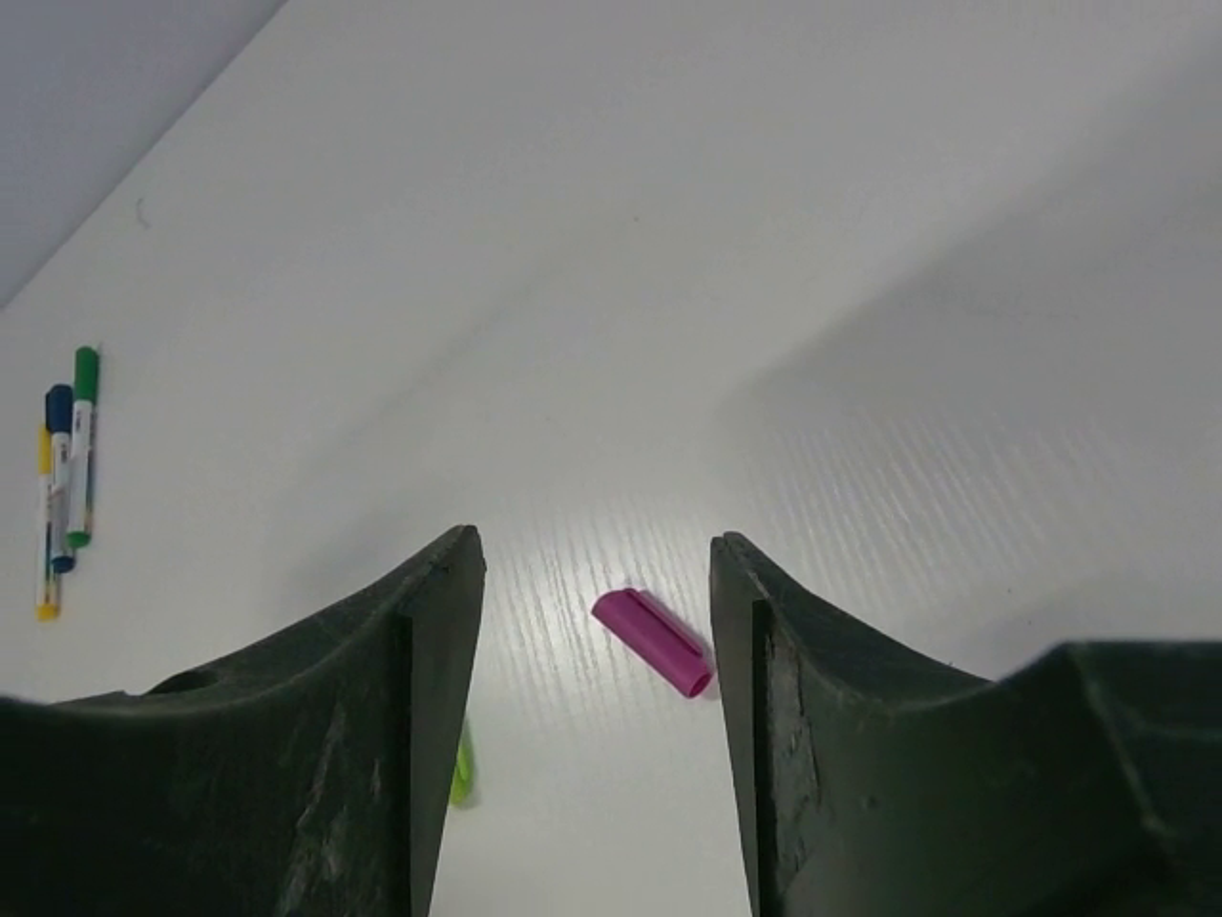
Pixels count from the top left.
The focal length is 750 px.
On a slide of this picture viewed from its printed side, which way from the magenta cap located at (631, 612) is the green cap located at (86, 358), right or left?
Left.
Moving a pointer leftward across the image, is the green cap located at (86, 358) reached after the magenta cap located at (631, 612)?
Yes.
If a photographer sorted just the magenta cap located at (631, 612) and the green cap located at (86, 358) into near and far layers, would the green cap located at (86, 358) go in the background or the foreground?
The background.
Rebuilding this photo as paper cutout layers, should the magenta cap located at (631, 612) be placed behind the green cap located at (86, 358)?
No.
